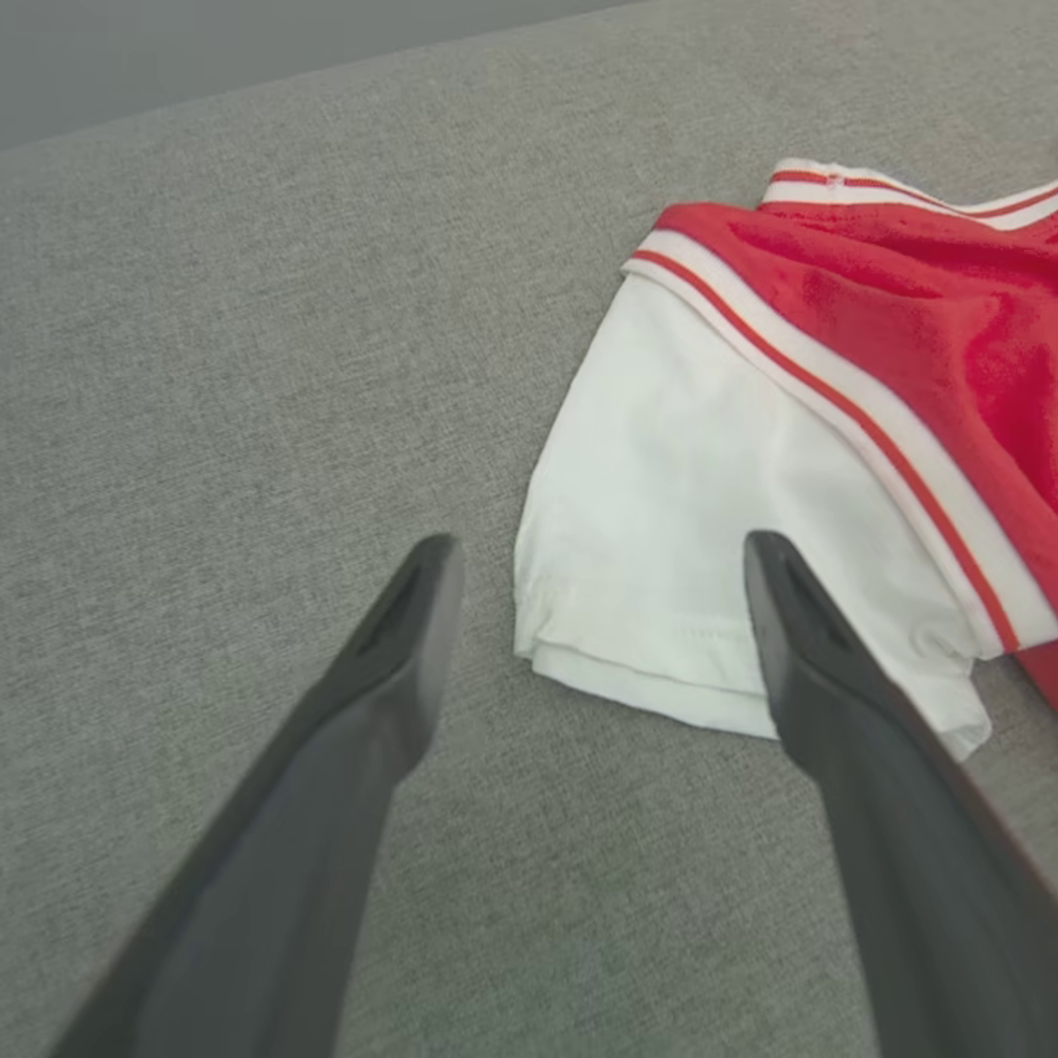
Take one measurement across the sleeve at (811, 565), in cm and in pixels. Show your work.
Actual span ≈ 12.2 cm
Opposite edges: (542, 449), (992, 644)
Span in the image = √((992 - 542)² + (644 - 449)²) = 490 px
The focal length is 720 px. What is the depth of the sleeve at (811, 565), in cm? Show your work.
Depth = focal length × actual span / span in the image = 720 × 12.2 / 490 = 17.9 cm
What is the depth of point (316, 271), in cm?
21.6
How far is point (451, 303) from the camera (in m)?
0.21
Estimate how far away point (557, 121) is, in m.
0.25
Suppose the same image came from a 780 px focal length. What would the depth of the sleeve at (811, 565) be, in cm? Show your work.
Depth = focal length × actual span / span in the image = 780 × 12.2 / 490 = 19.4 cm
